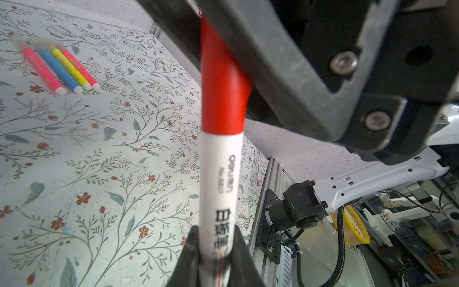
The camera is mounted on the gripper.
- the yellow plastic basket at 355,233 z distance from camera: 0.651 metres
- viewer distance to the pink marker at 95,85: 0.350 metres
